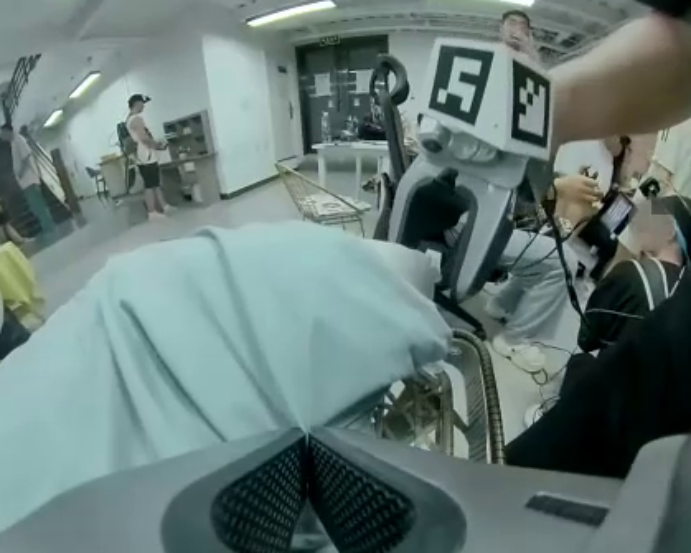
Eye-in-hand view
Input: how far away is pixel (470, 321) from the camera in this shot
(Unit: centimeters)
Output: Estimated at 123.6 cm.
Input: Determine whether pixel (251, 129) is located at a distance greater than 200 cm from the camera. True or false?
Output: true
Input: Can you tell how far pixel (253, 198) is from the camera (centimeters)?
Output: I'd say 332.6 cm.
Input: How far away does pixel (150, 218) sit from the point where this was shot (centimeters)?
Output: Roughly 288.1 cm from the viewpoint.
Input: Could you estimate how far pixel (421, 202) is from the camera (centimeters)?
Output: Close to 23.7 cm.
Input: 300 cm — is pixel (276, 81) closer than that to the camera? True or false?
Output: false
